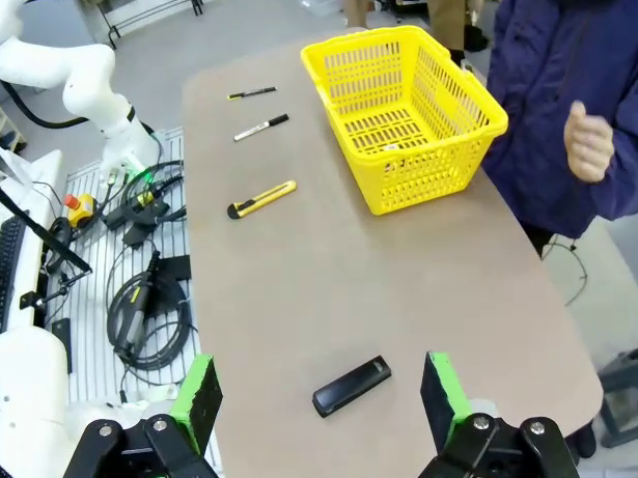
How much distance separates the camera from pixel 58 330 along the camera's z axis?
71.5 cm

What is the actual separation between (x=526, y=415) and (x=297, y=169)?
0.621 metres

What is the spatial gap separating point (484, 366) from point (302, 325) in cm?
29.5

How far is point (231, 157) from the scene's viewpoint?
0.847m

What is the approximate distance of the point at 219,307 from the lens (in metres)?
0.657

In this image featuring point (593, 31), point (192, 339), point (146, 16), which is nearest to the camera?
point (593, 31)

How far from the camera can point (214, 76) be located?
3.445ft

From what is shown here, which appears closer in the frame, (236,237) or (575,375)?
(575,375)

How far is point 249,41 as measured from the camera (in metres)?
2.509

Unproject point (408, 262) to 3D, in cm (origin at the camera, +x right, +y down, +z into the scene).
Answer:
(14.8, 3.9, 61.3)

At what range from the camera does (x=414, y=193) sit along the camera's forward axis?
0.617 meters

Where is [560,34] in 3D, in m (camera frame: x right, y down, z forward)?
(0.410, -0.344, 0.477)

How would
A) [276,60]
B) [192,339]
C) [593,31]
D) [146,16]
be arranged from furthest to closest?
[146,16]
[276,60]
[192,339]
[593,31]

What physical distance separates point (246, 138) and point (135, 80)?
246.6 centimetres

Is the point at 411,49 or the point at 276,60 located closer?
the point at 411,49

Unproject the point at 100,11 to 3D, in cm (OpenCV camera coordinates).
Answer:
(-223.0, -237.6, 294.3)

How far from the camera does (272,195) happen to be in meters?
0.721

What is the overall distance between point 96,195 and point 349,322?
753 mm

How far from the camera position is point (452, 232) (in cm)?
61.4

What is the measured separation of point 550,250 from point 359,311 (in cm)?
120.8

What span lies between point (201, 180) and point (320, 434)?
597 mm

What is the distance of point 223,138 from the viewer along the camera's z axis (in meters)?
0.885

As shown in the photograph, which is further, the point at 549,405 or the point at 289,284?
the point at 289,284
